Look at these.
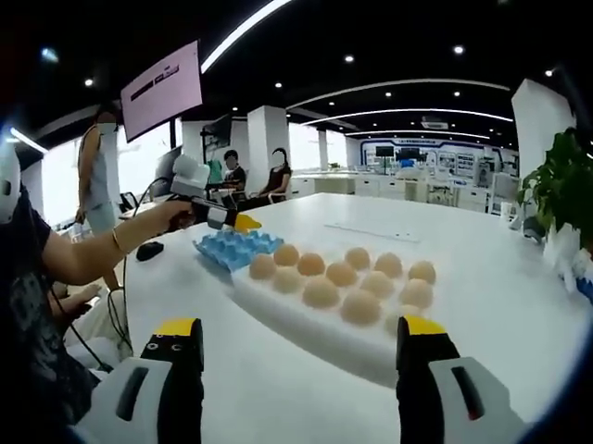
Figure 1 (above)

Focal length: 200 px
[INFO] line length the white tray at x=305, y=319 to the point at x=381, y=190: 9.1 feet
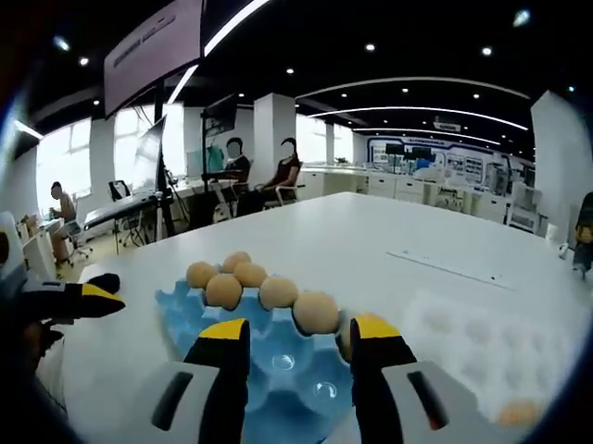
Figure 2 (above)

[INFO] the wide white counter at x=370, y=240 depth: 1.4 feet
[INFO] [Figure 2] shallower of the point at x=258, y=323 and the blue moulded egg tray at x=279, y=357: The blue moulded egg tray at x=279, y=357
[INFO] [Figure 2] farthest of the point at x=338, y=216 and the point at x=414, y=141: The point at x=414, y=141
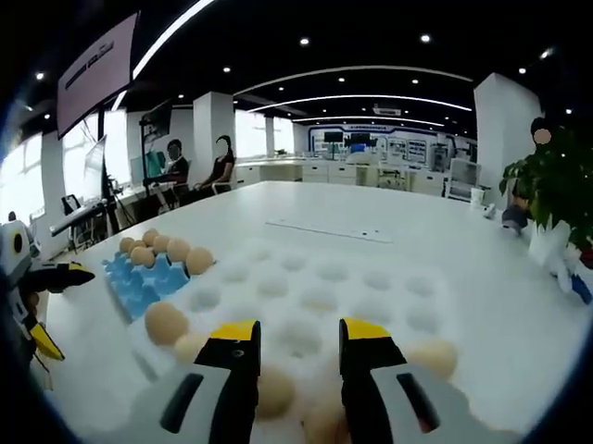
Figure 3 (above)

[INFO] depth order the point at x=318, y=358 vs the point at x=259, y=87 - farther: The point at x=259, y=87
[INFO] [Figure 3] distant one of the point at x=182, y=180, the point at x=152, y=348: The point at x=182, y=180
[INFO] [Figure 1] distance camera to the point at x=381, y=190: 8.6 feet
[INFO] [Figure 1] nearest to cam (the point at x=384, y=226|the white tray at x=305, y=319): The white tray at x=305, y=319
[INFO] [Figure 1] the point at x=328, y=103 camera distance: 14.3 feet
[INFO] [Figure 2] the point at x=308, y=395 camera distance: 0.3 feet
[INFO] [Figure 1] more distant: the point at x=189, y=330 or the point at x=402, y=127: The point at x=402, y=127
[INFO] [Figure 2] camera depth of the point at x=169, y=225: 2.0 feet
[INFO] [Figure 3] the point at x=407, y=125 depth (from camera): 17.4 feet
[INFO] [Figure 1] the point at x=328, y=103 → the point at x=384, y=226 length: 16.7 feet
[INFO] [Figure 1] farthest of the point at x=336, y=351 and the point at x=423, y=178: The point at x=423, y=178
